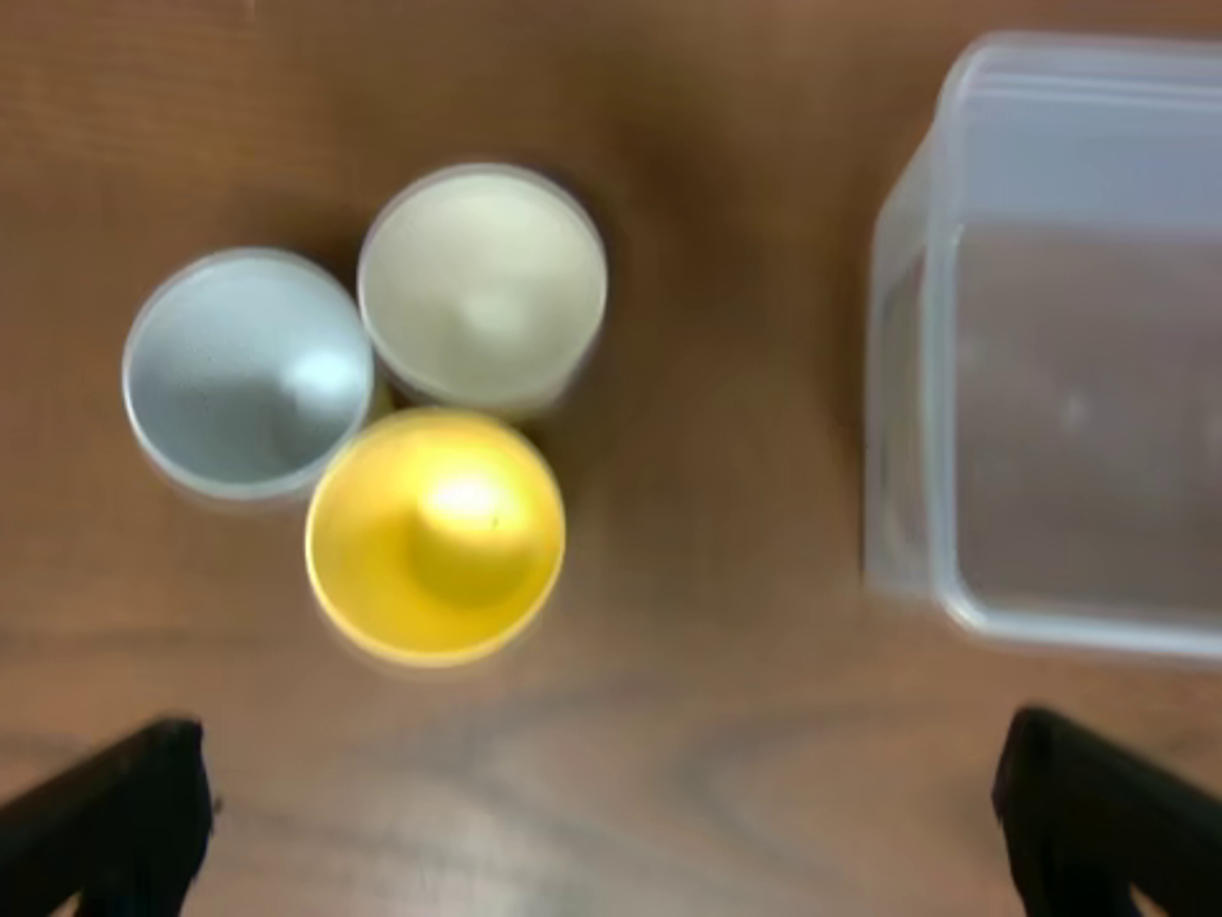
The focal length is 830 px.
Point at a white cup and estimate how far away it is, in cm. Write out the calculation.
Location: (482, 255)
Endpoints: (363, 257), (603, 315)
Span in pixels = √((603 − 363)² + (315 − 257)²) = 247 px
Real span ≈ 7.6 cm
Distance = focal length × real span / span in pixels = 830 × 7.6 / 247 = 25.5 cm
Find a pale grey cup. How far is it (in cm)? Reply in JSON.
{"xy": [250, 368], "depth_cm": 30.5}
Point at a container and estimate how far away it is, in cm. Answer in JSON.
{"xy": [1131, 429], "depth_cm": 33.4}
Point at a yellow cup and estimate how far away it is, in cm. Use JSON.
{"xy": [436, 510], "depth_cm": 29.7}
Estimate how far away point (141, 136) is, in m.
0.35
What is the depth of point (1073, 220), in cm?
34.3
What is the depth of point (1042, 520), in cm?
33.0
